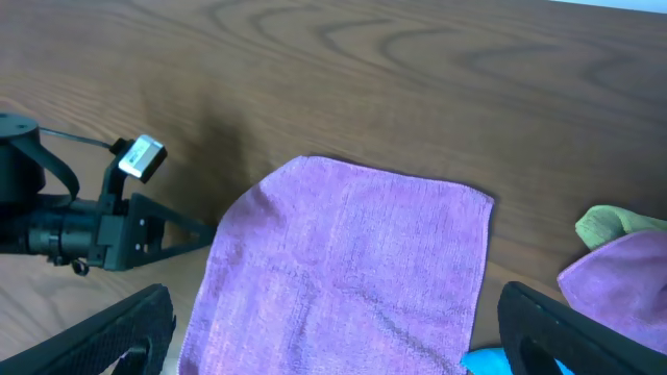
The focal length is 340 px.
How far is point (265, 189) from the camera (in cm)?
42.0
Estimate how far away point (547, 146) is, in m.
0.36
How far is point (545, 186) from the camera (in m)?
0.35
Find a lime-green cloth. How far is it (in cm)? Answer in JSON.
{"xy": [608, 222], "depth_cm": 31.5}
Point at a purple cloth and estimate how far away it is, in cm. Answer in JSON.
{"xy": [339, 291], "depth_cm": 36.5}
